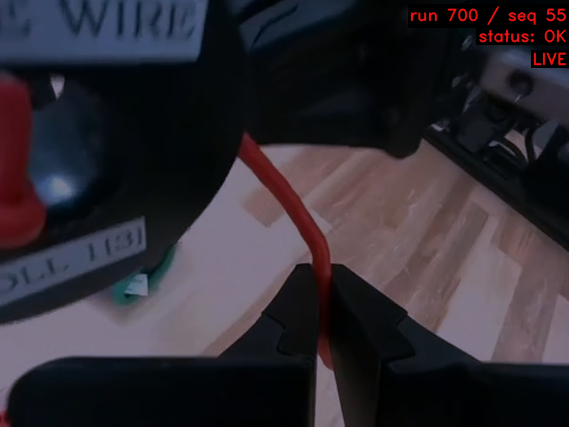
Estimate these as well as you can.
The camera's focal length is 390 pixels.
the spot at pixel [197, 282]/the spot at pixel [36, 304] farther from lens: spot at pixel [197, 282]
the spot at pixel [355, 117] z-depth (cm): 11
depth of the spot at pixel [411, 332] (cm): 7
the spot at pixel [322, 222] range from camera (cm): 36
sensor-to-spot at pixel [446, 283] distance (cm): 37
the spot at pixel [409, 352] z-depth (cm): 6
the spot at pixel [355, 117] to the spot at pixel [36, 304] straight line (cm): 9
